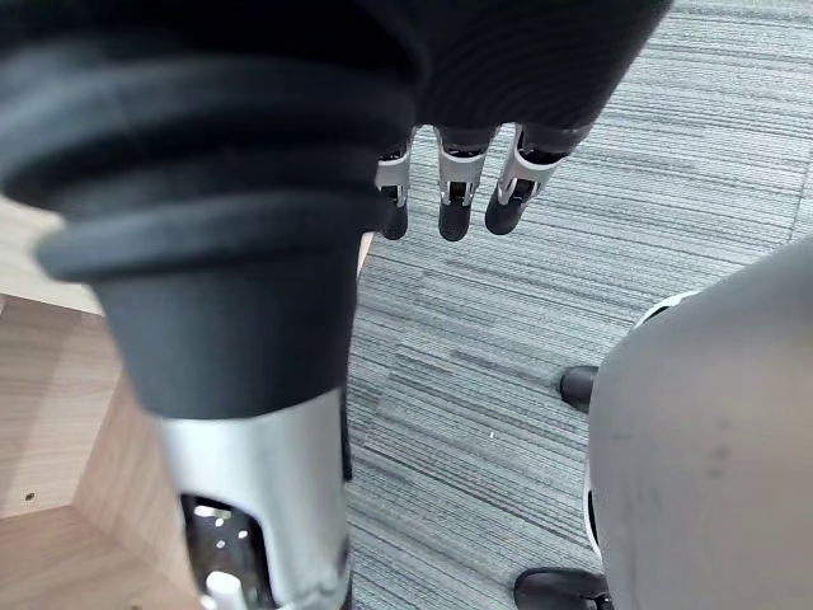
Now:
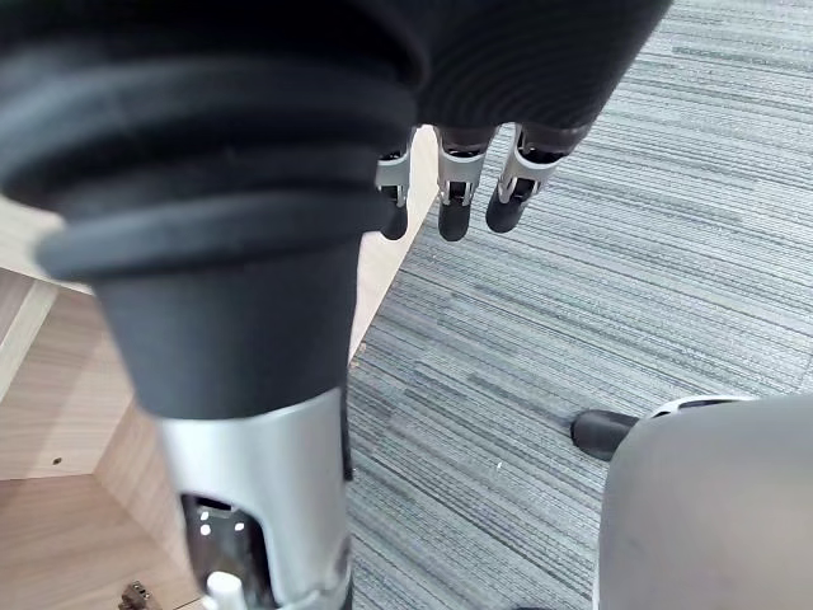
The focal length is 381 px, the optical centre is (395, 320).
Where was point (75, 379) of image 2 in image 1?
[37, 407]
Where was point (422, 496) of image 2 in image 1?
[419, 476]
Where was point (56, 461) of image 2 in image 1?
[29, 497]
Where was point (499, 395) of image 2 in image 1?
[484, 367]
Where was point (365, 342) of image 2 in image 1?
hidden
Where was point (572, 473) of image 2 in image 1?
[563, 432]
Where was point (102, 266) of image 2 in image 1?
on the gripper
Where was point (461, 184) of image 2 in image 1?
on the gripper
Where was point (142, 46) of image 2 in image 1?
on the gripper
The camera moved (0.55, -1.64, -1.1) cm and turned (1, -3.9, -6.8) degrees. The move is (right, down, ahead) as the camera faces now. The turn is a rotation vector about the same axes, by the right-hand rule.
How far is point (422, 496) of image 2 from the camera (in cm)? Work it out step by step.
Match in image 1: (419, 476)
Lens distortion: small
Without the rotation = (419, 476) rotated by (-1, 3.9, 6.8) degrees = (426, 488)
Shift in y = 488 - 496 = -8 px, too small to triangulate
Estimated depth: about 58.9 cm
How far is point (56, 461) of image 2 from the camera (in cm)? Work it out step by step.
Match in image 1: (29, 497)
Lens distortion: small
Without the rotation = (29, 497) rotated by (-1, 3.9, 6.8) degrees = (56, 453)
Shift in y = 453 - 461 = -8 px, too small to triangulate
Estimated depth: about 63.1 cm
